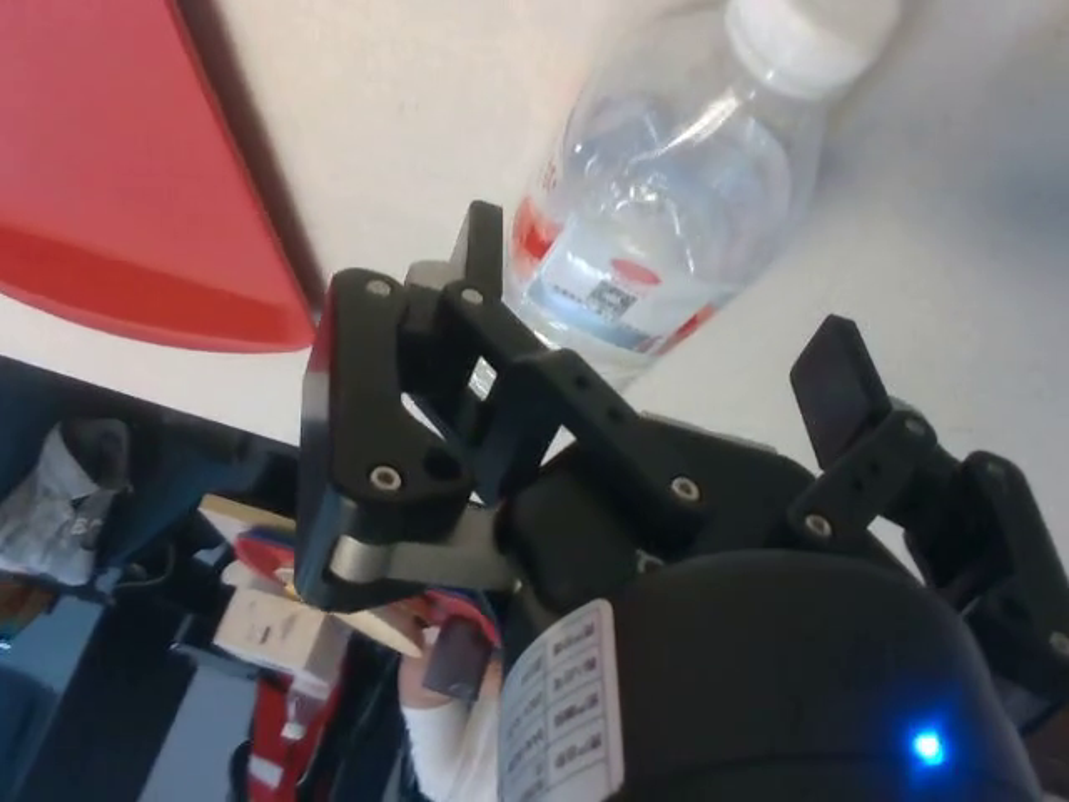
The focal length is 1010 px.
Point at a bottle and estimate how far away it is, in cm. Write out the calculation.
Pixel: (685, 186)
Opposite edges: (579, 95), (800, 217)
Span in pixels = √((800 − 579)² + (217 − 95)²) = 252 px
Actual span ≈ 6.3 cm
Depth = focal length × actual span ÷ span in pixels = 1010 × 6.3 ÷ 252 = 25.2 cm
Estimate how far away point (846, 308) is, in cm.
35.3
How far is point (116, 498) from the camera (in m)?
2.063
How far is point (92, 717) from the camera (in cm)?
449.3
